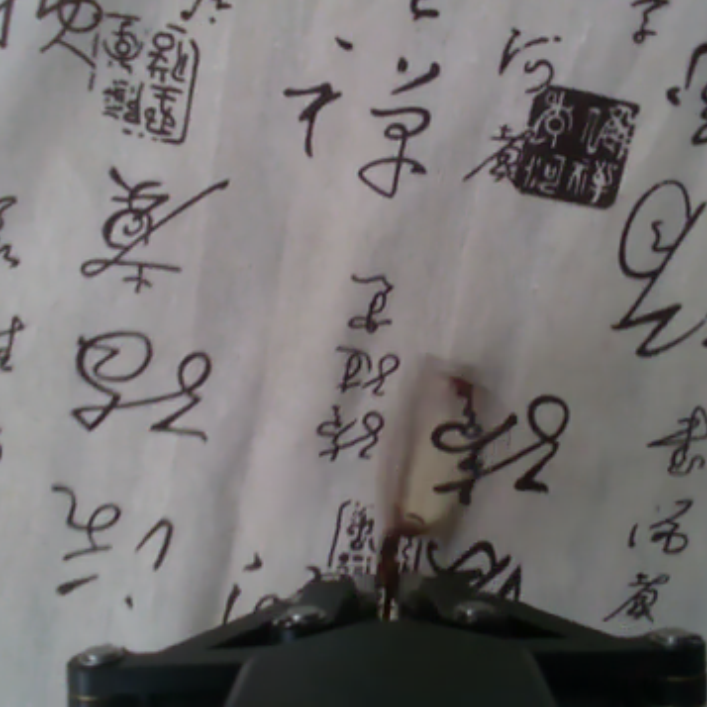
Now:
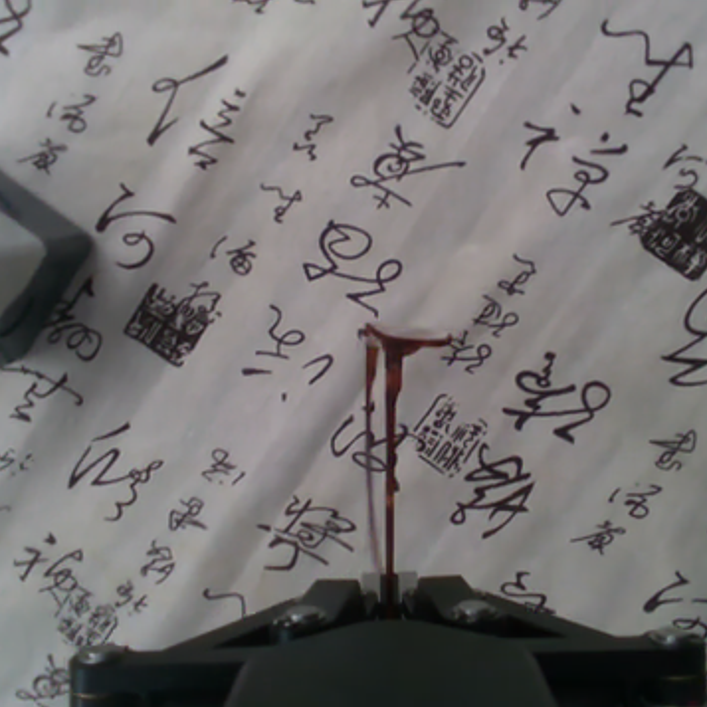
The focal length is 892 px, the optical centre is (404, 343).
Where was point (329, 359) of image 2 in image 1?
[167, 525]
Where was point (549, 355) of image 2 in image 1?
[463, 390]
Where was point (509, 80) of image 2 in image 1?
[235, 40]
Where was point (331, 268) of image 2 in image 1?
[113, 401]
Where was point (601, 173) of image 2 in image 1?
[419, 116]
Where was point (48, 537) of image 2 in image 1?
out of view
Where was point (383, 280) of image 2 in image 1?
[191, 386]
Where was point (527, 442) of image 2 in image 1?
[486, 517]
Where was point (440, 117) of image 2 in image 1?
[164, 133]
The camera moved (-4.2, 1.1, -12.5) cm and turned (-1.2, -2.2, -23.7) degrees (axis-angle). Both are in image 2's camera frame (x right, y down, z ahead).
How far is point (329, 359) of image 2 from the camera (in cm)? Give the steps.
Match in image 1: (167, 525)
Lens distortion: small
Corrected for the turn = (167, 525) rotated by (1.2, 2.2, 23.7) degrees = (155, 402)
Shift in x = 155 − 329 = -174 px
Pixels from centre = 155 − 404 = -249 px
Depth = (focal length × move right − pixels from centre × move ahead) / shift = (892 × (-4.2) − (-249) × (-12.5)) / (-174) = (-3746.4 − 3112.5) / (-174) = -6858.9 / (-174) = 39.4 cm
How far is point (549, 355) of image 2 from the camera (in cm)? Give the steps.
Match in image 1: (463, 390)
Lens distortion: small
Corrected for the turn = (463, 390) rotated by (1.2, 2.2, 23.7) degrees = (476, 399)
Shift in x = 476 − 549 = -73 px
Pixels from centre = 476 − 404 = 72 px
Depth = (focal length × move right − pixels from centre × move ahead) / shift = (892 × (-4.2) − 72 × (-12.5)) / (-73) = (-3746.4 − (-900)) / (-73) = -2846.4 / (-73) = 39.0 cm
